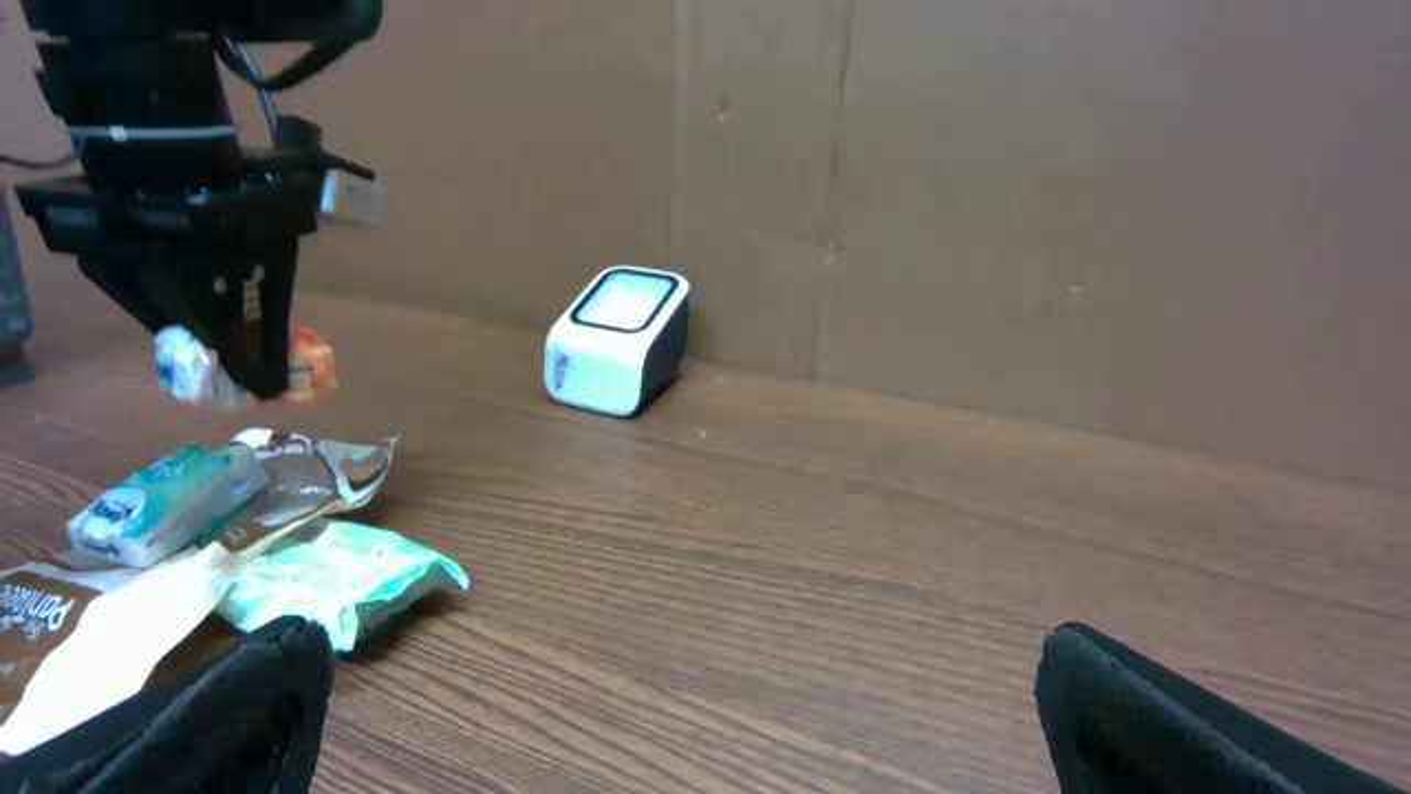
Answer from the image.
<question>Planning a pinch grasp on the scanner at [616, 338]: how wide is it? Reply in plain English.</question>
<answer>Measured across, the scanner at [616, 338] comes to 11.5 cm.</answer>
<question>How far back from the lens is the scanner at [616, 338]? Reply in plain English.</question>
<answer>The distance between the camera and the scanner at [616, 338] comes out to 56.0 cm.</answer>
